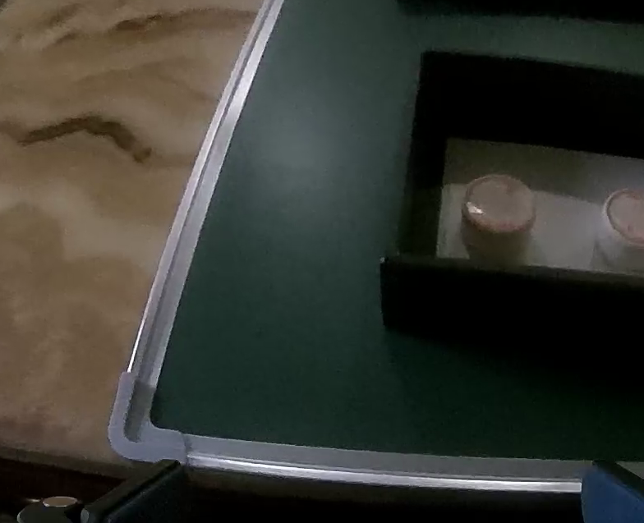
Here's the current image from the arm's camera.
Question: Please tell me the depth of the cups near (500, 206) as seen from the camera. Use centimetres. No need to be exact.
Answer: 31 cm

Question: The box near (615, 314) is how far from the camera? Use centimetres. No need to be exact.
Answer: 25 cm

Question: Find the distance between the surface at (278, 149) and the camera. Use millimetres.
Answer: 387 mm

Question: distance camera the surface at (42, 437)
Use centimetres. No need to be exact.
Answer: 30 cm

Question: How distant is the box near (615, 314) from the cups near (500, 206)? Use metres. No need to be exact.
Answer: 0.08 m

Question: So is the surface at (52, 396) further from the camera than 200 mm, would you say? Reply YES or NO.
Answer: YES

